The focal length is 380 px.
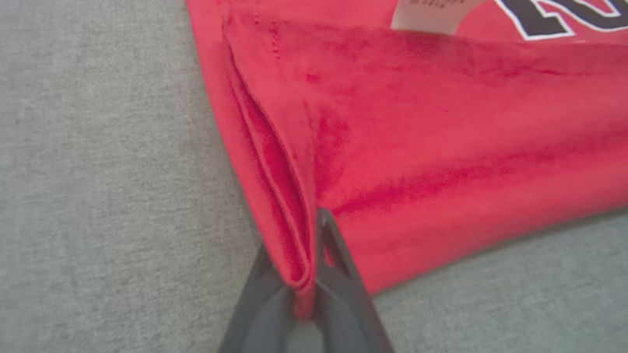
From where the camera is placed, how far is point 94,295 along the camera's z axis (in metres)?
0.105

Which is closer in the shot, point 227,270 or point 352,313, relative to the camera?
point 352,313

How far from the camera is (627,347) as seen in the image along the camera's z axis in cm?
11.5

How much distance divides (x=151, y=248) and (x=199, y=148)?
0.035 metres

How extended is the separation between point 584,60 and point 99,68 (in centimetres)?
18.9

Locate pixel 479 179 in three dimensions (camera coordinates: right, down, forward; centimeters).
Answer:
(5.4, 0.1, 12.7)

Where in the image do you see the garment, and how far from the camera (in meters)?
(514, 127), 0.132 meters

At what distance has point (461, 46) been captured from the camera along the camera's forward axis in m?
0.148

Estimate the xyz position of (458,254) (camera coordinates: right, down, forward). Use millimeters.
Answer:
(44, 24, 120)

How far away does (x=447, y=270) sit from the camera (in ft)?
0.393

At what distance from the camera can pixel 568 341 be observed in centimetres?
11.4

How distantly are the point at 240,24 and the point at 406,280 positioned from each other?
10.2cm

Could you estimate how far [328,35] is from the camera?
0.139m

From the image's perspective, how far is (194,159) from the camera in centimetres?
12.5

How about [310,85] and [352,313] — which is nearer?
[352,313]

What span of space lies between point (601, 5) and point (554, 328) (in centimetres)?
15.3

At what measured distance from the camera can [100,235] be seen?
4.41 inches

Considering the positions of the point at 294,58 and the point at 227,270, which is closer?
the point at 227,270
